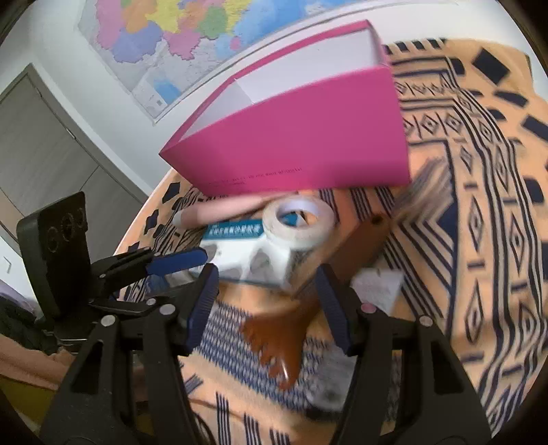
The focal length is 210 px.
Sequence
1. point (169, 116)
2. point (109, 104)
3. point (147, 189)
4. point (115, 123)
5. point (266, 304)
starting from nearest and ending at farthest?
point (266, 304) < point (169, 116) < point (109, 104) < point (115, 123) < point (147, 189)

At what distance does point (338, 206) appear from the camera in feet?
0.588

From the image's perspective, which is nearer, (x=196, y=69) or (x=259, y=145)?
(x=259, y=145)

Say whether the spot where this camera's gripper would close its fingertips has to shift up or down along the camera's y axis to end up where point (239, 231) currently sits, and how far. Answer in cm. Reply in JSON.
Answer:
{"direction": "up", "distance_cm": 2.1}

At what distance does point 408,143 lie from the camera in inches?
6.72

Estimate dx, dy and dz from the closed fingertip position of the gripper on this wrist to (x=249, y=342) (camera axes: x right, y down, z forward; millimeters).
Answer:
(-14, 60, 10)

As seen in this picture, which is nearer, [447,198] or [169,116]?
[447,198]

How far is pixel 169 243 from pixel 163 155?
13.5cm

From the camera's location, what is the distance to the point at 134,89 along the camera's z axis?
54.2 centimetres

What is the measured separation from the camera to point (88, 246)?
98.2cm

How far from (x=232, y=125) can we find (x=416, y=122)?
0.203 meters

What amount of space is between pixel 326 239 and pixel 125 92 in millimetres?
869

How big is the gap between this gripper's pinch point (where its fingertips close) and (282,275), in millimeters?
22

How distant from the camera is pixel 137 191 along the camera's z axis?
127.7 centimetres

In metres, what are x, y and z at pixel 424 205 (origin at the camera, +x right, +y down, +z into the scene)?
(0.122, -0.008, 0.129)

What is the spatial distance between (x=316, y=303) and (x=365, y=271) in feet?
0.131

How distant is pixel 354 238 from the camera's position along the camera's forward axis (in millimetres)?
138

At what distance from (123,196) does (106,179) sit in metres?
0.174

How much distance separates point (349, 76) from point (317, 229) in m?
0.109

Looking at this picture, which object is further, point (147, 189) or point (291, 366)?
point (147, 189)

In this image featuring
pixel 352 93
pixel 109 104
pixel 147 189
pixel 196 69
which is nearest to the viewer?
pixel 352 93

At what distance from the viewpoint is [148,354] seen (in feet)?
0.167

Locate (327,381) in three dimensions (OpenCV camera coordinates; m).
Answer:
(0.038, 0.103, 0.097)

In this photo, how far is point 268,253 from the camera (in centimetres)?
16.7

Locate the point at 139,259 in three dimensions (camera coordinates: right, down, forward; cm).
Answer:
(-12.2, 4.2, 17.4)

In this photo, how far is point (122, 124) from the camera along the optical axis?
77.2cm

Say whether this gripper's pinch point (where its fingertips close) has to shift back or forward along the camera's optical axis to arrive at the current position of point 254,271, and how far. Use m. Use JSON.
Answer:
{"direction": "forward", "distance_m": 0.034}
